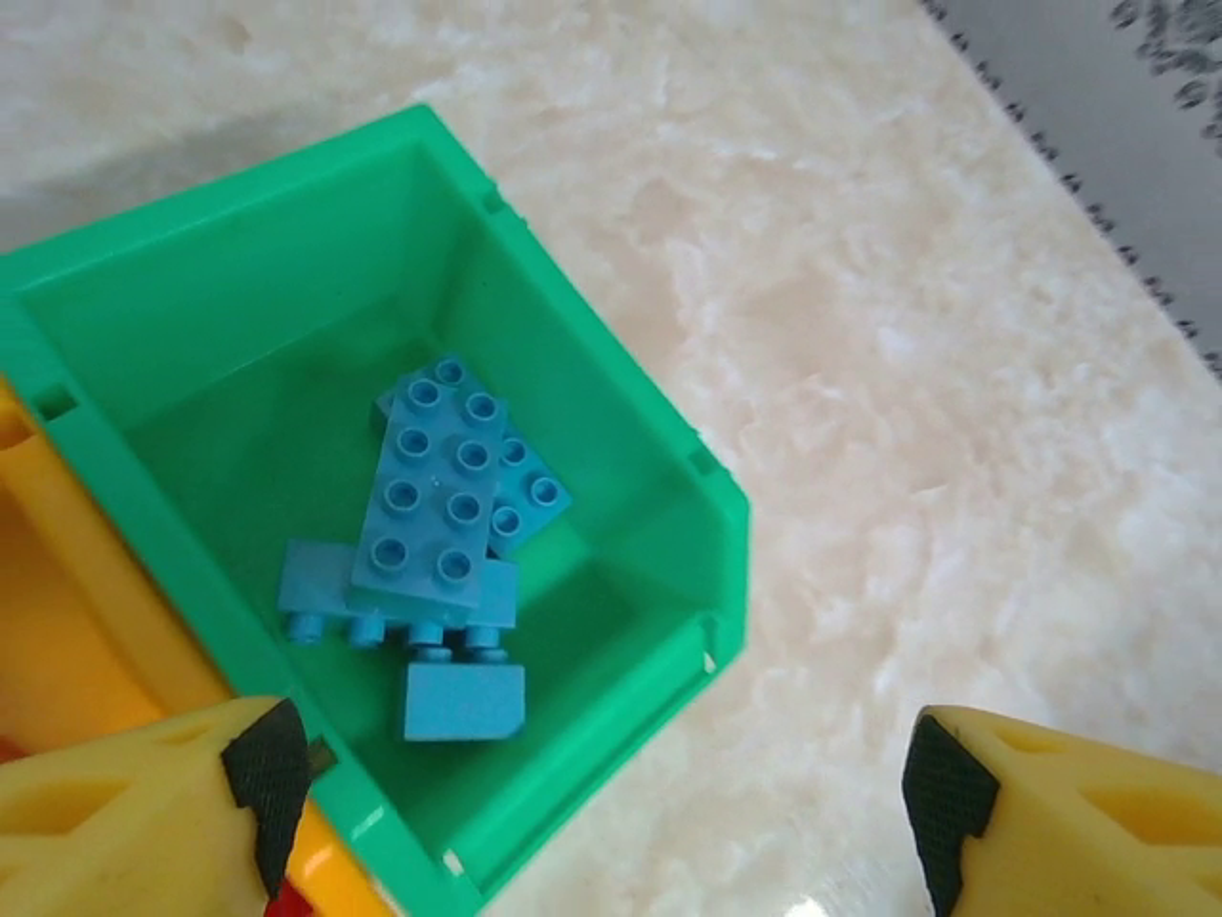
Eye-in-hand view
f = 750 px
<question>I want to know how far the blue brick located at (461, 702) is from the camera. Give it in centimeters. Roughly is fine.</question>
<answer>20 cm</answer>
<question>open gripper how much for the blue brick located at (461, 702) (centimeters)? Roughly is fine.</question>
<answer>2 cm</answer>
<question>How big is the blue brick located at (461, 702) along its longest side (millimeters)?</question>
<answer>31 mm</answer>
